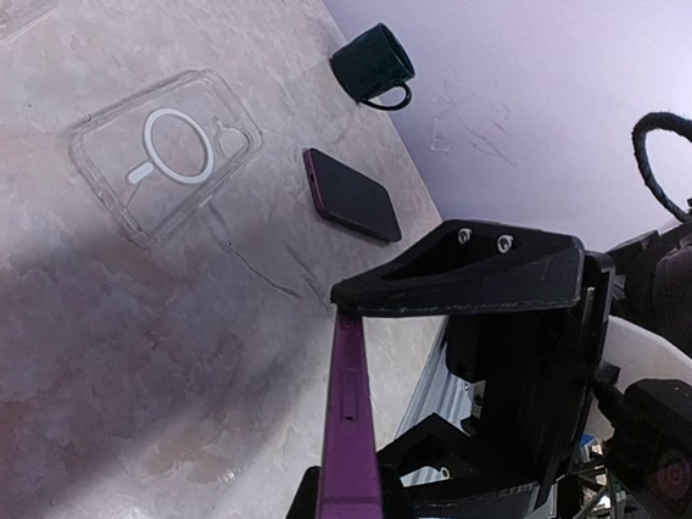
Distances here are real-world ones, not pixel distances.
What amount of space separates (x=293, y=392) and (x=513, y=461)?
14.3 centimetres

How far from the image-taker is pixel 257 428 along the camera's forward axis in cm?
22.2

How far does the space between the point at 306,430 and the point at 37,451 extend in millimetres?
164

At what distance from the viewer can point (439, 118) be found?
2.343 feet

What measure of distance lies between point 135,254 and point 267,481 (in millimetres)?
139

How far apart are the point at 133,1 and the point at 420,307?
0.996 feet

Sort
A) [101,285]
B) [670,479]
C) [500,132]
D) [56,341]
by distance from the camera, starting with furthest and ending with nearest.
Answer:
[500,132] > [101,285] > [56,341] > [670,479]

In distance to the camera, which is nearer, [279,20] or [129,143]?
[129,143]

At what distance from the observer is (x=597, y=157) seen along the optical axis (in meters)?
0.633

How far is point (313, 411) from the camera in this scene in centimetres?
26.5

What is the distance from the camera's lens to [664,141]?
0.575m

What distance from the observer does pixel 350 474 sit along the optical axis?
0.068 meters

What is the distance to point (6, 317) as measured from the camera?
13.1 cm

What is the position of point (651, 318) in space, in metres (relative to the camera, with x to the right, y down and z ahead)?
(0.149, 0.028, 0.173)

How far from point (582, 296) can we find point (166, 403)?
0.183 m

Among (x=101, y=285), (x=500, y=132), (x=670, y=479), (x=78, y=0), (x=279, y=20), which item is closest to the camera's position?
(x=670, y=479)

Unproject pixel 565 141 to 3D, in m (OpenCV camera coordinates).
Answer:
(0.371, -0.200, 0.646)

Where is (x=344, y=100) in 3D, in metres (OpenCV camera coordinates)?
(-0.002, -0.205, 0.531)

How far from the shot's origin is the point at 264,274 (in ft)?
0.911

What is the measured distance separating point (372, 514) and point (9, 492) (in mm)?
140

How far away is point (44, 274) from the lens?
152 mm

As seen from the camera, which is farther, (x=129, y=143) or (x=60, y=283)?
(x=129, y=143)

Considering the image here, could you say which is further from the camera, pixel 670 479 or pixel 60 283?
pixel 60 283
